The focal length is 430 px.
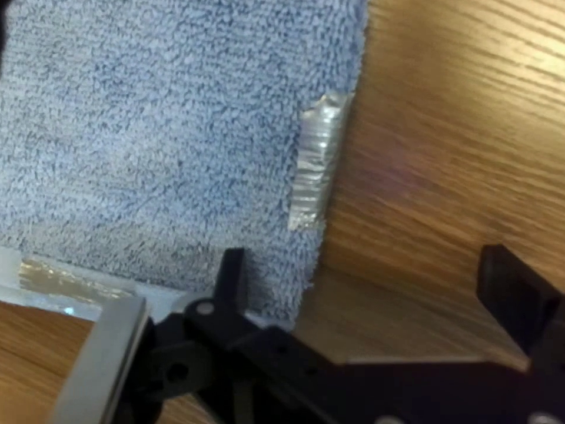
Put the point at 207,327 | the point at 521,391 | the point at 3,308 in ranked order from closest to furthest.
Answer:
the point at 521,391
the point at 207,327
the point at 3,308

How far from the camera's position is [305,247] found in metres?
0.167

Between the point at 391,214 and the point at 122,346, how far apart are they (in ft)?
0.358

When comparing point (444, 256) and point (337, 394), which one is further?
point (444, 256)

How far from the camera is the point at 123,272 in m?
0.176

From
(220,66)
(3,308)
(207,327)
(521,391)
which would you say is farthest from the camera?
(3,308)

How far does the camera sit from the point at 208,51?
6.23 inches

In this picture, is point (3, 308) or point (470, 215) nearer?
point (470, 215)

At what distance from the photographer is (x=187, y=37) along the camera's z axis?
0.158 m

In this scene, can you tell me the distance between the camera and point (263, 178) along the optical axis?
163 mm

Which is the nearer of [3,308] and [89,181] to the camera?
[89,181]

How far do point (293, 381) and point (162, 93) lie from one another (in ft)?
0.398

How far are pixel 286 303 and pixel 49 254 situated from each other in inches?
3.97

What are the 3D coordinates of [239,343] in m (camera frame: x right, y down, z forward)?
(-0.009, 0.028, 0.094)

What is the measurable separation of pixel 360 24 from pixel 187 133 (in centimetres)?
7.4

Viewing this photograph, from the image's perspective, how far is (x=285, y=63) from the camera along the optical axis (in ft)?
0.510

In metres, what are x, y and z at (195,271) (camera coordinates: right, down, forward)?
(-0.035, 0.024, 0.172)

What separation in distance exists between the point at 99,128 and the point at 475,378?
152mm

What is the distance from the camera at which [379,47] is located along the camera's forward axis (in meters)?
0.158

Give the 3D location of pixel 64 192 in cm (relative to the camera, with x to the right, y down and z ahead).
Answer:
(-8.7, -0.8, 17.5)

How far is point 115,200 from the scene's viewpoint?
17.2 centimetres

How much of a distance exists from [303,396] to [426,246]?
0.107 meters

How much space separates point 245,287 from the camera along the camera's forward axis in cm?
14.8
